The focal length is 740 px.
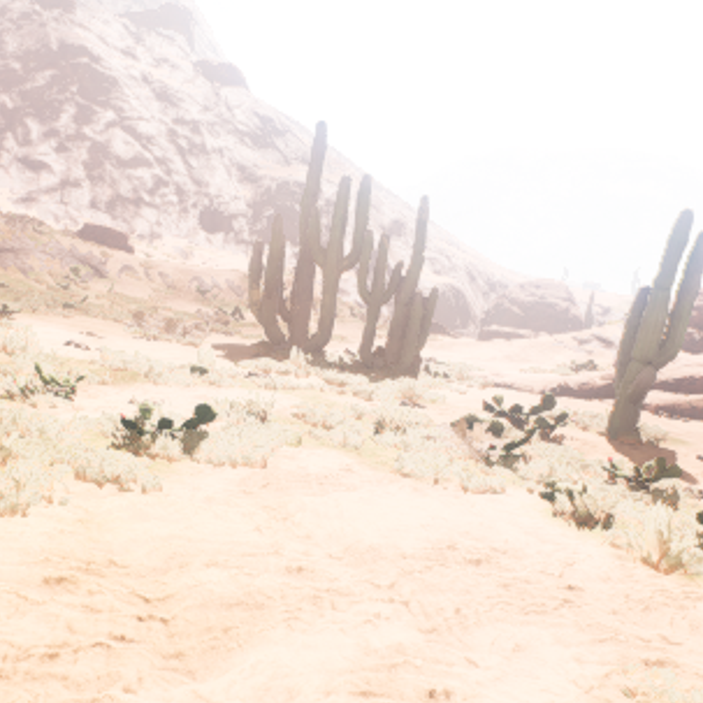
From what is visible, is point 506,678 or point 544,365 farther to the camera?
point 544,365

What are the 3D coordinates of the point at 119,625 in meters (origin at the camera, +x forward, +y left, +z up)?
(3.20, 1.07, -1.27)

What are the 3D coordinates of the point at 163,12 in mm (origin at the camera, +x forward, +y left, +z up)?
(70605, 17429, 30166)

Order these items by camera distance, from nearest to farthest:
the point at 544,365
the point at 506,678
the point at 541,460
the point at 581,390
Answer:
1. the point at 506,678
2. the point at 541,460
3. the point at 581,390
4. the point at 544,365

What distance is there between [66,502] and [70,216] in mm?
40909

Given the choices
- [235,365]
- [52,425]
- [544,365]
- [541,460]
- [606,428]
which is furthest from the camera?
[544,365]

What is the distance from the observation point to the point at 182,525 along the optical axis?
4746 mm

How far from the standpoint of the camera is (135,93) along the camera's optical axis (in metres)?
54.4

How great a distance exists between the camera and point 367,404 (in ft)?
36.1

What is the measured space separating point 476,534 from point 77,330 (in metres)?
11.9

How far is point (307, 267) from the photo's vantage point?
62.8 feet

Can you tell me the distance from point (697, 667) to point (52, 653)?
326cm

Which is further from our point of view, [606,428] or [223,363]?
[223,363]

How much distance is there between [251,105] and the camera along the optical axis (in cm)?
6263

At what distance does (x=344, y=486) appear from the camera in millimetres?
6581

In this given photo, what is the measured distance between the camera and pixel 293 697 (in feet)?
9.49

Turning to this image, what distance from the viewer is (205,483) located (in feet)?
19.2

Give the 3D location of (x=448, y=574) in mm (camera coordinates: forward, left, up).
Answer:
(4705, -613, -1447)

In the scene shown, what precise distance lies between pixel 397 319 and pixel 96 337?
6507mm

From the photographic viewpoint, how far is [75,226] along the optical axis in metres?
41.6

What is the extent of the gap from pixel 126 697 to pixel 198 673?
377mm

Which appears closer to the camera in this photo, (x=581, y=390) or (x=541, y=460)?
(x=541, y=460)

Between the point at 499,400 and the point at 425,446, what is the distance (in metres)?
3.20
